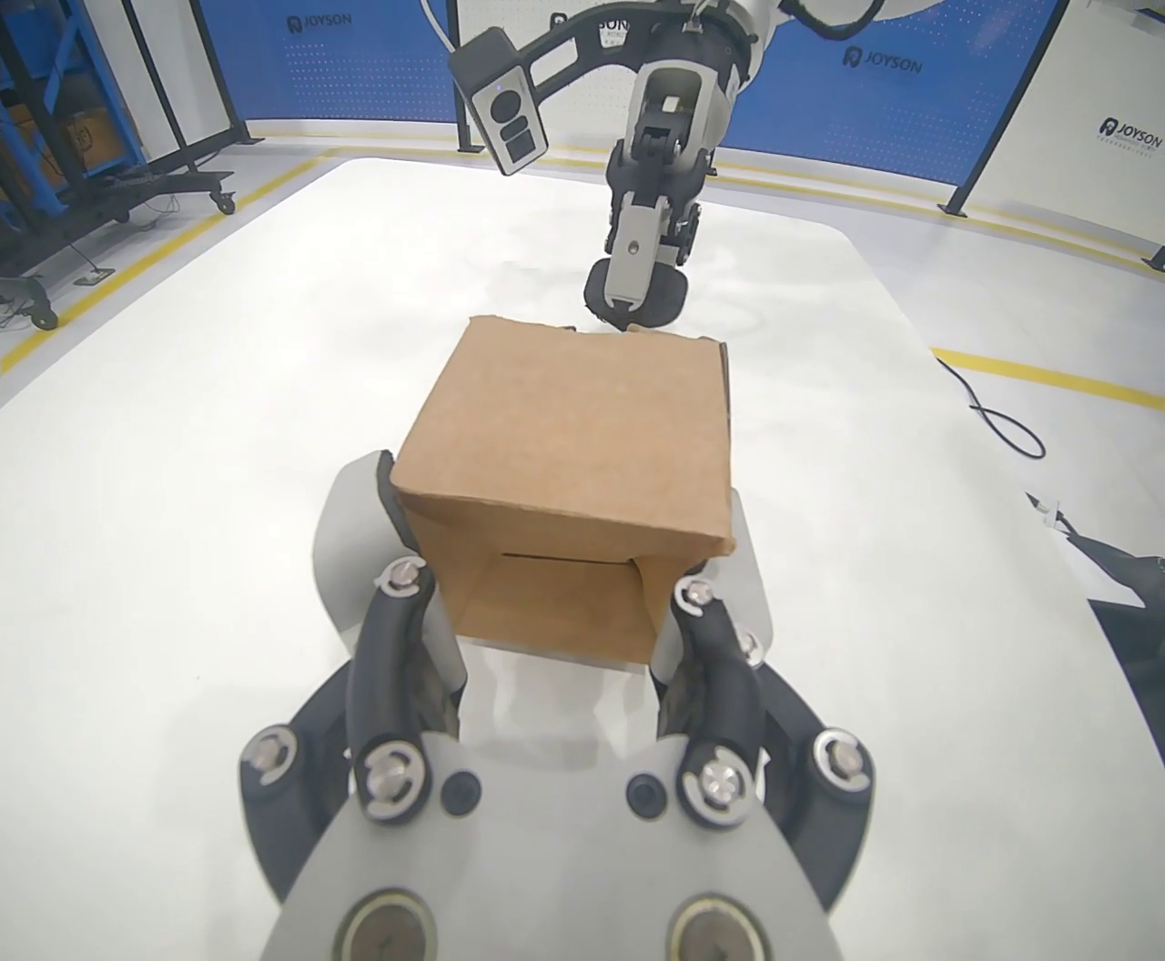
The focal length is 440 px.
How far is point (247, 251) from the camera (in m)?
0.344
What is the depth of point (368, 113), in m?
2.492
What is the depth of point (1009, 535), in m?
0.216
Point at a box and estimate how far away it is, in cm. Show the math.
Position in the image: (564, 479)
Edge pixels: (391, 476), (730, 506)
Size in the image = sqrt((730 - 391)^2 + (506 - 476)^2) = 340 px
Actual size ≈ 8.1 cm
Depth = focal length * actual size / size in the image = 440 * 8.1 / 340 = 10.5 cm
